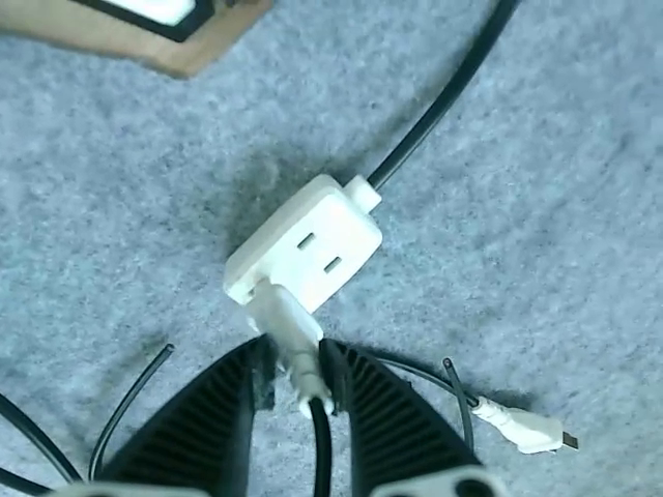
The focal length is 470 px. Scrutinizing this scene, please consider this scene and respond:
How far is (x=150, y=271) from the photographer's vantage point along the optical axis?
14.5 cm

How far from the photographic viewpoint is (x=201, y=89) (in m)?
0.12

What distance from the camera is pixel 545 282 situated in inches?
5.91

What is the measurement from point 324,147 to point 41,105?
0.07m

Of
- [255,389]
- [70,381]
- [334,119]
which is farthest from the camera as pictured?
[70,381]

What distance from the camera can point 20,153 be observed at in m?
0.13

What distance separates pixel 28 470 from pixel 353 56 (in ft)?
0.62

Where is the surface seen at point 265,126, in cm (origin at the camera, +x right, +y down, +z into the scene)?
(-2.1, -3.3, 12.7)

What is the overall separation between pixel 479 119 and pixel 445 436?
0.271ft

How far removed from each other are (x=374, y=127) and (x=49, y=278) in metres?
0.11

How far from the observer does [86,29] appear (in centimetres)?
11.4

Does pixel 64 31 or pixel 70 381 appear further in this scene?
pixel 70 381

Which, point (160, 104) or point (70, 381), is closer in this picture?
point (160, 104)

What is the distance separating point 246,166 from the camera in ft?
0.43

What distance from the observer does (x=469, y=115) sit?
127mm

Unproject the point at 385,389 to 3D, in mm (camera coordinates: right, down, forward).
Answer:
(9, 30, 101)

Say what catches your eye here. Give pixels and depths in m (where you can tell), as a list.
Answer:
- plug (285, 322)
- socket (306, 250): 0.140 m

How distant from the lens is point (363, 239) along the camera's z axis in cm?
13.8
